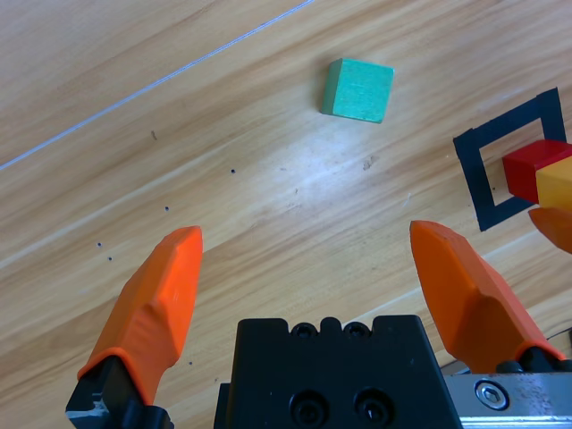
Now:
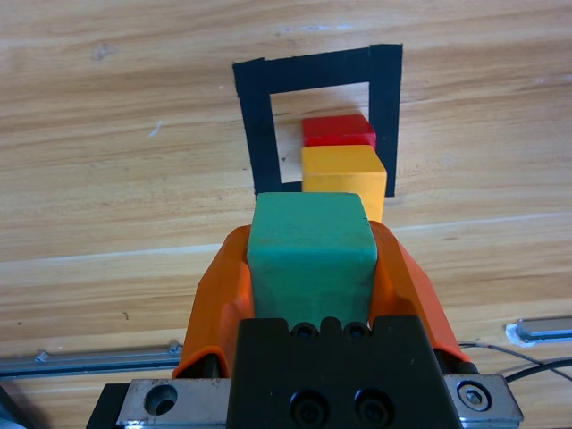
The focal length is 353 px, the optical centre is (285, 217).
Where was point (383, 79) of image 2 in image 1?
[549, 112]
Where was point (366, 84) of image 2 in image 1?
[539, 119]
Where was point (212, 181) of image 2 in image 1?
[448, 223]
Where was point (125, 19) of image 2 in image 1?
[383, 136]
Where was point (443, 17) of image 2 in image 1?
out of view
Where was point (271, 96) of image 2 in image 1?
[480, 149]
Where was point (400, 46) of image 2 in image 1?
[556, 88]
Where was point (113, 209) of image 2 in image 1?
[379, 270]
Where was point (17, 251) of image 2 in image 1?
hidden
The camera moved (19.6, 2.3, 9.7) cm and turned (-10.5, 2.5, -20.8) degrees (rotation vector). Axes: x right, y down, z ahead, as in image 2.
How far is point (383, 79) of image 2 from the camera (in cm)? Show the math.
Match in image 1: (549, 112)
Lens distortion: small
Without the rotation = (549, 112) rotated by (10.5, -2.5, 20.8) degrees = (569, 146)
Parallax in x = 569 - 383 = 186 px
Pixels from centre = 569 - 285 = 284 px
Depth = (focal length × move right - pixels from centre × move ahead) / parallax = (353 × 19.6 - 284 × 9.7) / 186 = (6918.8 - 2754.8) / 186 = 4164 / 186 = 22.4 cm
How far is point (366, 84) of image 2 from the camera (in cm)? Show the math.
Match in image 1: (539, 119)
Lens distortion: small
Without the rotation = (539, 119) rotated by (10.5, -2.5, 20.8) degrees = (557, 149)
Parallax in x = 557 - 366 = 191 px
Pixels from centre = 557 - 285 = 272 px
Depth = (focal length × move right - pixels from centre × move ahead) / parallax = (353 × 19.6 - 272 × 9.7) / 191 = (6918.8 - 2638.4) / 191 = 4280.4 / 191 = 22.4 cm
